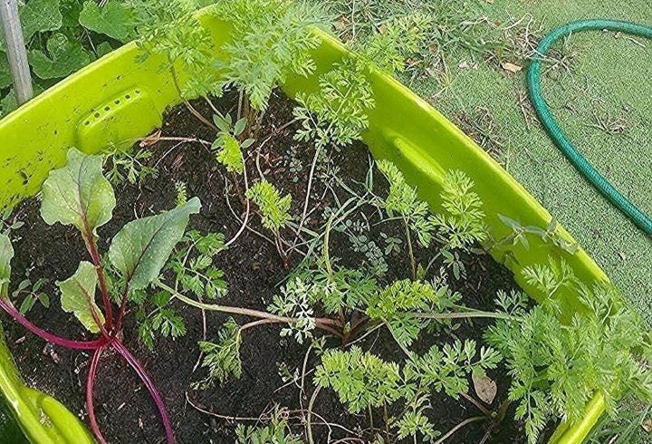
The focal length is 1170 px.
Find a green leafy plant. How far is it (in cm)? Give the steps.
Pixel: (407, 209)
Edge pixels: (387, 160), (416, 276)
Span in the image = sqrt((416 - 387)**2 + (276 - 160)**2) = 120 px
True span ~ 12.0 cm
Depth = focal length * true span / span in the image = 1170 * 12.0 / 120 = 117.0 cm
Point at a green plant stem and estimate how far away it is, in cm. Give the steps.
Pixel: (253, 313)
Edge pixels: (157, 284), (340, 328)
Span in the image = sqrt((340 - 157)**2 + (328 - 284)**2) = 188 px
True span ~ 19.2 cm
Depth = focal length * true span / span in the image = 1170 * 19.2 / 188 = 119.5 cm
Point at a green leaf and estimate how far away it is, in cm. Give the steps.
Pixel: (149, 244)
Edge pixels: (120, 272), (196, 197)
Span in the image = sqrt((196 - 120)**2 + (272 - 197)**2) = 107 px
True span ~ 9.9 cm
Depth = focal length * true span / span in the image = 1170 * 9.9 / 107 = 108.3 cm
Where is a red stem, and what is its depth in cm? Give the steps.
Pixel: (100, 274)
Edge pixels: (84, 217), (110, 330)
Span in the image = sqrt((110 - 84)**2 + (330 - 217)**2) = 116 px
True span ~ 11.0 cm
Depth = focal length * true span / span in the image = 1170 * 11.0 / 116 = 110.9 cm
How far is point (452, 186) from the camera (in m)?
1.185
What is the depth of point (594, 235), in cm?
150.8
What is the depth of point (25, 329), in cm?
119.5
